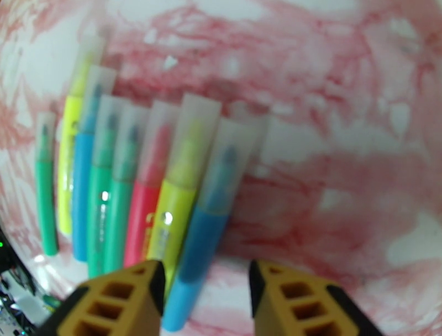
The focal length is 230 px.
In the left-right direction, the blue pen near [201, 243] is displaced from the claw by 0.5 cm left.
Ignoring sideways offset, the blue pen near [201, 243] is ahead of the fingertips along the gripper's pointing direction by 0.9 cm.
For the fingers to point right at the blue pen near [201, 243], the wrist-cam view says move up.
